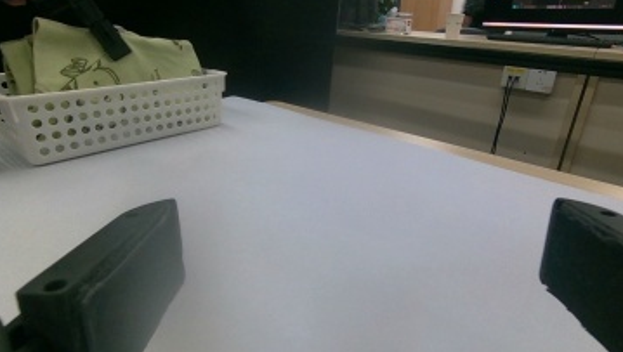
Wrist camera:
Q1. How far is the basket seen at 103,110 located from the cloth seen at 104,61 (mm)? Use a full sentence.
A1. Measured in 3D, the distance from the basket seen at 103,110 to the cloth seen at 104,61 is 57 millimetres.

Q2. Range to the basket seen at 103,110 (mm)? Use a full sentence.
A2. Seen from the camera, the basket seen at 103,110 lies at a depth of 433 millimetres.

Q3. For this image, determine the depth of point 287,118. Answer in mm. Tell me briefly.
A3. The distance between the lens and point 287,118 is 585 millimetres.

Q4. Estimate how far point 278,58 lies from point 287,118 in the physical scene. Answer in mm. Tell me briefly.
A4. As the crow flies, point 287,118 to point 278,58 is 659 millimetres.

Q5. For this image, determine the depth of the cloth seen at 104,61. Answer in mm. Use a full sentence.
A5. The camera sees the cloth seen at 104,61 at a depth of 442 millimetres.

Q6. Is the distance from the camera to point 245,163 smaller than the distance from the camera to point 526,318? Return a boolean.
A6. False

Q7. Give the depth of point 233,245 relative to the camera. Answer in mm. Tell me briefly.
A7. Point 233,245 has a depth from the camera of 282 millimetres.

